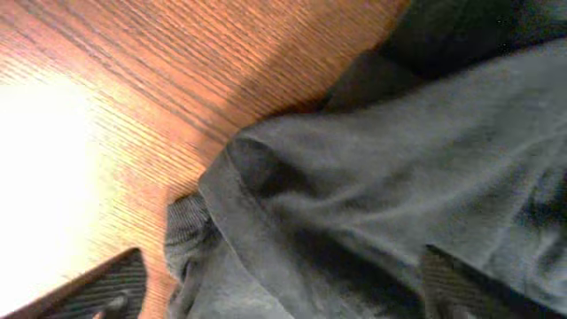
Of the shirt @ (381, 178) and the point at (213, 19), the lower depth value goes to the point at (213, 19).
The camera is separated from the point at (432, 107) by thirteen centimetres.
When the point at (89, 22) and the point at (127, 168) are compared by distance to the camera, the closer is the point at (89, 22).
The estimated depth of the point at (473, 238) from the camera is fifteen centimetres.
